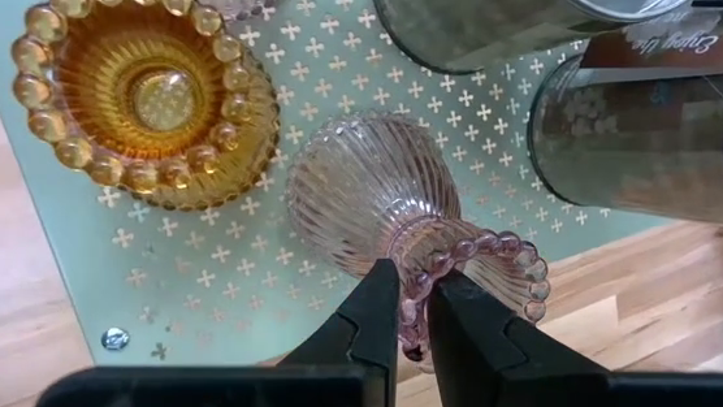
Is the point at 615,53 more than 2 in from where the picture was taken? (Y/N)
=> Y
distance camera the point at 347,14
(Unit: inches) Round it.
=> Roughly 7 in.
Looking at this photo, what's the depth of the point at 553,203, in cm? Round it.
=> The point at 553,203 sits about 21 cm away.
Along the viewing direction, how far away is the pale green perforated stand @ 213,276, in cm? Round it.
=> Approximately 17 cm.
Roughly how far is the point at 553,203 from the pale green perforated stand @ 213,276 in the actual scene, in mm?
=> The distance is about 166 mm.
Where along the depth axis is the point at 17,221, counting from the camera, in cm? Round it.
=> It's 28 cm away.
